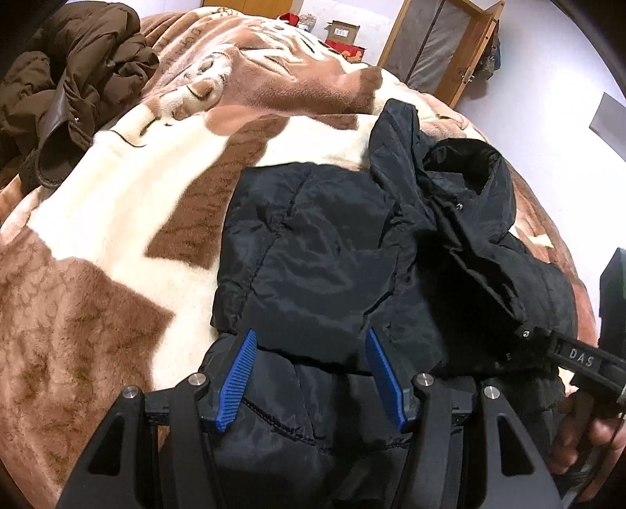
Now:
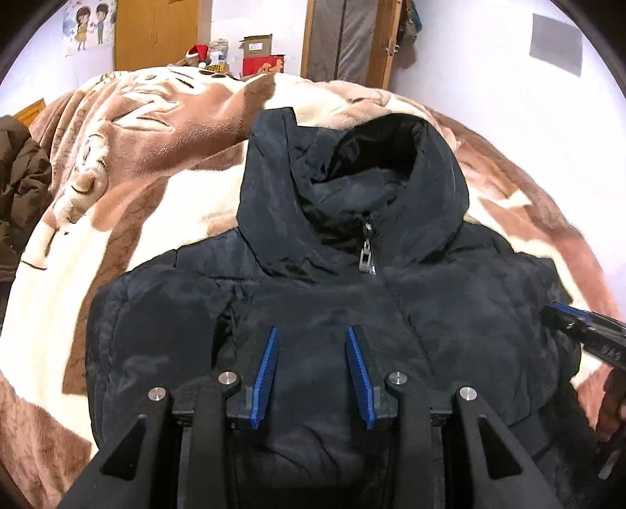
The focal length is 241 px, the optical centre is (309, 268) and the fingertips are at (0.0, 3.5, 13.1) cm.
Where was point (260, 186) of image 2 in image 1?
[393, 150]
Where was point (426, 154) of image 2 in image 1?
[495, 176]
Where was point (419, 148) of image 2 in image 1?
[492, 171]
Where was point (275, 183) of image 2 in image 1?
[404, 153]
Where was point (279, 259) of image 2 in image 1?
[406, 202]
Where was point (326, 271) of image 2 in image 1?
[432, 222]
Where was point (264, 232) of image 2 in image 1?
[397, 181]
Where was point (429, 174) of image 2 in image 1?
[495, 189]
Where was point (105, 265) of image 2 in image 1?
[224, 160]
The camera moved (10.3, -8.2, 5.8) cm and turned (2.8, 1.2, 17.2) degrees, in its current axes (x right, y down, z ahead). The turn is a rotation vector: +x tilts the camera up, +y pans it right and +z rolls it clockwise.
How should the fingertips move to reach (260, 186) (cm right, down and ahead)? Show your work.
Same point in image 1: (393, 150)
Lens distortion: too large to triangulate
Estimated depth ≈ 22.2 cm
Right of the camera ≈ -4.7 cm
Down from the camera ≈ -8.0 cm
From the fingertips = (right, down, depth) - fingertips = (-4.7, -8.0, 22.2) - (0.0, 3.5, 13.1) = (-4.7, -11.5, 9.1) cm
Between the fingers? no
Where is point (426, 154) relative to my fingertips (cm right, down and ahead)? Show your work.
Same point in image 1: (495, 176)
Lens distortion: too large to triangulate
Estimated depth ≈ 23.2 cm
Right of the camera ≈ 13.6 cm
Down from the camera ≈ -13.2 cm
From the fingertips = (right, down, depth) - fingertips = (13.6, -13.2, 23.2) - (0.0, 3.5, 13.1) = (13.6, -16.7, 10.1) cm
Between the fingers? no
